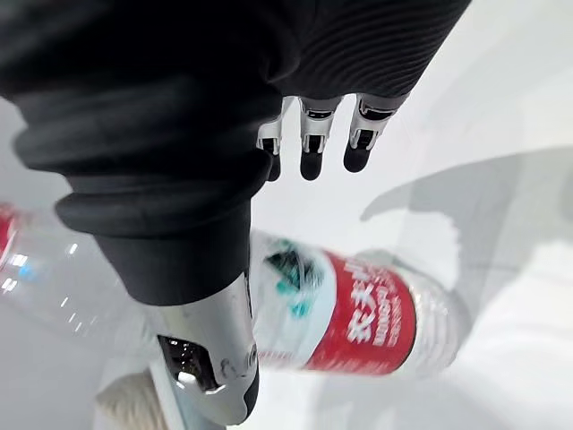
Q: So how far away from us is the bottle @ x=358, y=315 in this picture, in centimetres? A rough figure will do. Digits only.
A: 13
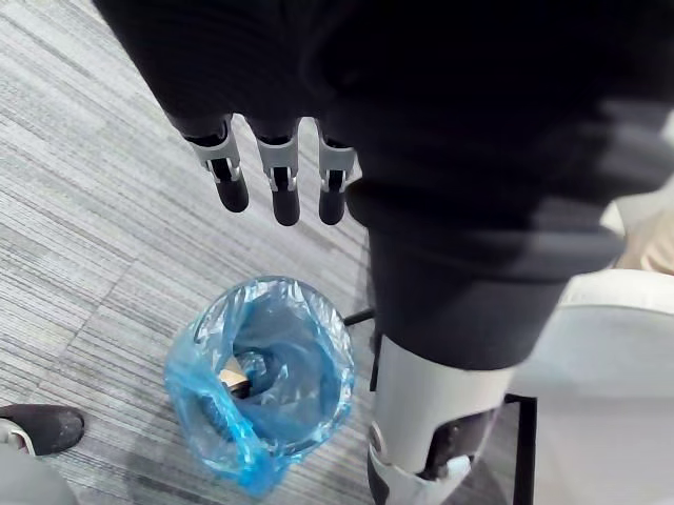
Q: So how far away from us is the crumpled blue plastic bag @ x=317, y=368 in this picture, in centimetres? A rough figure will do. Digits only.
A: 46
